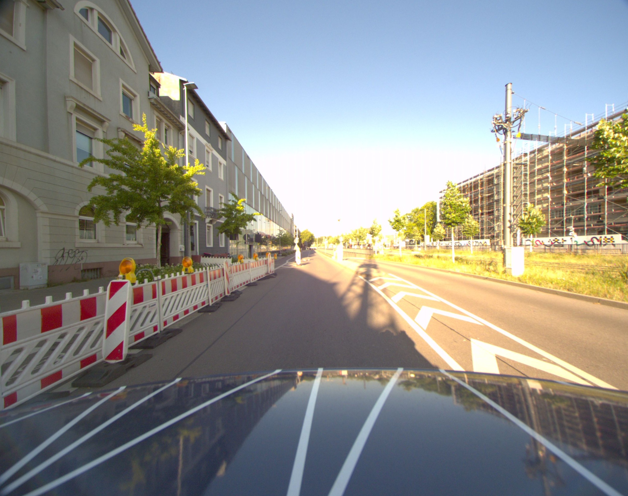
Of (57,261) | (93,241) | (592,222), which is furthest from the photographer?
(592,222)

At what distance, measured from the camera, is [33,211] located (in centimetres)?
923

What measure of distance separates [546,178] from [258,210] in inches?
2203

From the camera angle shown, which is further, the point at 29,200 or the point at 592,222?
the point at 592,222

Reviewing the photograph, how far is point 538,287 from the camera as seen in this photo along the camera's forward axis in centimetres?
734

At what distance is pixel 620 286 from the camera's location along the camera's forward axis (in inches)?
278

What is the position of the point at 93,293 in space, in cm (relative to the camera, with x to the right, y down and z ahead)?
(-822, 171, 910)

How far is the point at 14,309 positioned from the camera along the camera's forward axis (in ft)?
22.3

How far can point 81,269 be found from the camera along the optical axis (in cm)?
1089

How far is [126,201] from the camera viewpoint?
926cm

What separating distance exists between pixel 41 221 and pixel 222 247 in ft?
59.7

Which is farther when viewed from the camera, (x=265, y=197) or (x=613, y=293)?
(x=265, y=197)

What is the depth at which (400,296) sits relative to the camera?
24.8 ft

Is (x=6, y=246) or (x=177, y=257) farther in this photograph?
(x=177, y=257)

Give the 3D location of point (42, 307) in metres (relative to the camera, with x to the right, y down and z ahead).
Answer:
(-7.80, 1.71, 7.05)

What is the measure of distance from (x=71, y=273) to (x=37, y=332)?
10919mm

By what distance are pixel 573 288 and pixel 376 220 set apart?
30130 mm

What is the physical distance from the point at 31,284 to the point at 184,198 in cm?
598

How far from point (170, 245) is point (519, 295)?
68.6 feet

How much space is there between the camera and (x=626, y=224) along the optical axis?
3165 centimetres

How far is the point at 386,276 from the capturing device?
12683mm

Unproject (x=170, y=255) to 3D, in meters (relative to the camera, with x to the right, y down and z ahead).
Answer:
(-11.02, 0.61, 18.57)

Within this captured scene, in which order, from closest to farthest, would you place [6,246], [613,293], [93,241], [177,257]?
[613,293], [6,246], [93,241], [177,257]
